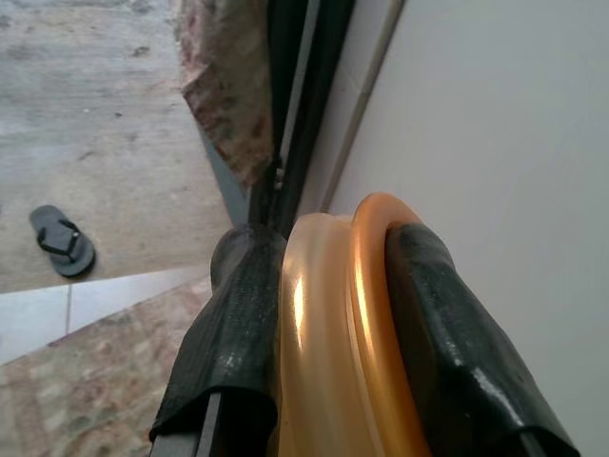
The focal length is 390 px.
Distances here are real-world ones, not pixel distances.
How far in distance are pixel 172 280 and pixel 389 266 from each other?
2.970 feet

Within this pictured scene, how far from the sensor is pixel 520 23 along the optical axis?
0.28 m

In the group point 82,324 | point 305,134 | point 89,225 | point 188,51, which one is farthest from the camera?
point 89,225

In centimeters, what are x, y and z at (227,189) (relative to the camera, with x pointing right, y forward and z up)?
(-21.0, 100.8, 10.2)

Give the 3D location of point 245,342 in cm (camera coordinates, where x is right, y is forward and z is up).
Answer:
(-1.0, 6.1, -1.8)

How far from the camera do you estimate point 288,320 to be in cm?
7.2

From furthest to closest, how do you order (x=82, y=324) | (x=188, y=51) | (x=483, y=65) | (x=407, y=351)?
(x=82, y=324) > (x=188, y=51) > (x=483, y=65) > (x=407, y=351)

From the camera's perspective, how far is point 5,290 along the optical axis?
0.86 metres

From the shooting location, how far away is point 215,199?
114.5cm

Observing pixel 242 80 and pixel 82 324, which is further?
pixel 82 324

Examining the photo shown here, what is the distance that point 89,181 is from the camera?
1.10 metres

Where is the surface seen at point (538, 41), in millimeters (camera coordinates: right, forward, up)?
(163, 271, 133)

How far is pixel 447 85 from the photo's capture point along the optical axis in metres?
0.36

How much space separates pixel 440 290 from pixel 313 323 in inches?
0.92

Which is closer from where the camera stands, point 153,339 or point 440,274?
point 440,274

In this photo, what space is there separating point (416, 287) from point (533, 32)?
29.0 cm

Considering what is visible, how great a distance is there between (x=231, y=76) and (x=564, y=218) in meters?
0.43

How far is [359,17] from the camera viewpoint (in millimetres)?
489

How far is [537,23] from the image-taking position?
0.886ft

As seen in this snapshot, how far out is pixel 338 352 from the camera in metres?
0.07

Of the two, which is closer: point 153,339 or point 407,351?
point 407,351

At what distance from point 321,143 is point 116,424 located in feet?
2.06

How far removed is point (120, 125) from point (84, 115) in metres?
0.12
